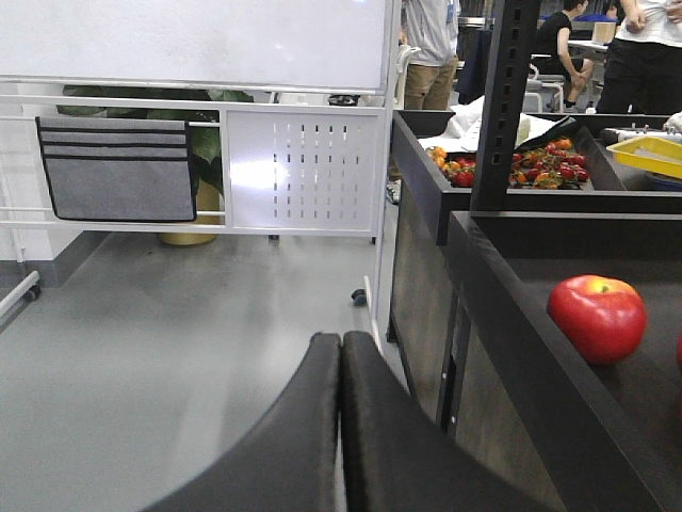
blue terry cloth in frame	No.
